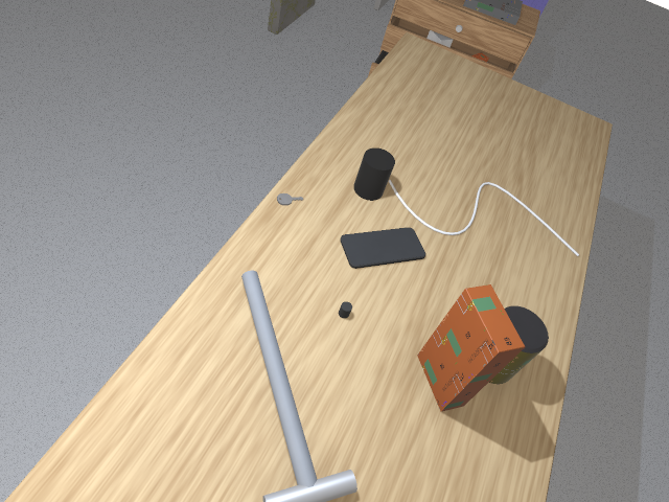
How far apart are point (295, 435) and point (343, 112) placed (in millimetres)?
705

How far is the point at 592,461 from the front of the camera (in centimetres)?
167.1

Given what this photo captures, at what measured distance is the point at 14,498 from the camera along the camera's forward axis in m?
0.57

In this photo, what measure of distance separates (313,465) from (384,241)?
401mm

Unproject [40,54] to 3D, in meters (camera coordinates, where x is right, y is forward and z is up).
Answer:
(-1.302, 2.319, 0.867)

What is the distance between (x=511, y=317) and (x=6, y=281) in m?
1.56

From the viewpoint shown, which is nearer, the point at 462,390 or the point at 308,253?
the point at 462,390

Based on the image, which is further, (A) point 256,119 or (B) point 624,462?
(A) point 256,119

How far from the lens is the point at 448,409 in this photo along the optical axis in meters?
0.74

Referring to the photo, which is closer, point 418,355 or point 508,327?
point 508,327

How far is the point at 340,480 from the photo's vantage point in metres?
0.63

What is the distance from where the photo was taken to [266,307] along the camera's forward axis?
758 mm

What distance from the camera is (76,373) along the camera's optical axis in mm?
1506

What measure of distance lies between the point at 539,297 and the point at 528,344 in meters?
0.23

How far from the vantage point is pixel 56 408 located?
1.44m

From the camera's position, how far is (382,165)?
3.014 feet

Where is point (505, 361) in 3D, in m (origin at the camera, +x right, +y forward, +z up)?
(0.207, 0.634, -0.133)
